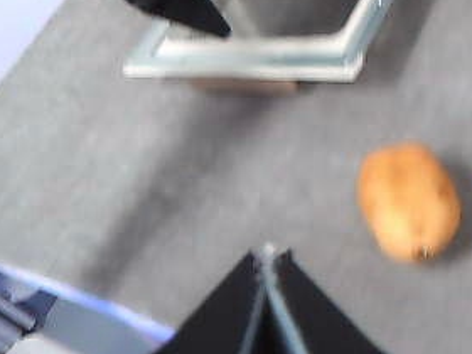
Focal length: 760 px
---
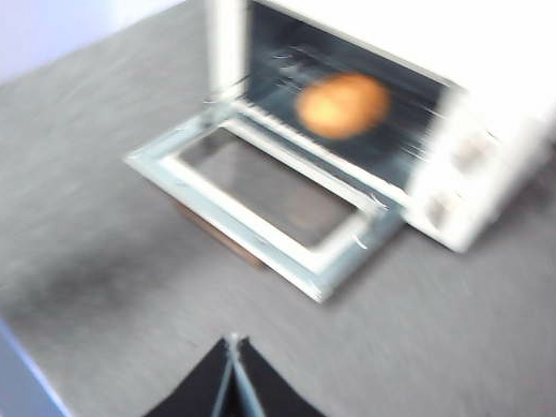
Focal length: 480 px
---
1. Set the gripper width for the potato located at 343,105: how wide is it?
The potato located at 343,105: about 68 millimeters.
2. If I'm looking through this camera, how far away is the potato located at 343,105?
It's roughly 501 millimeters from the lens.
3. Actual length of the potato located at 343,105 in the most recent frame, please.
It comes to about 95 millimeters.
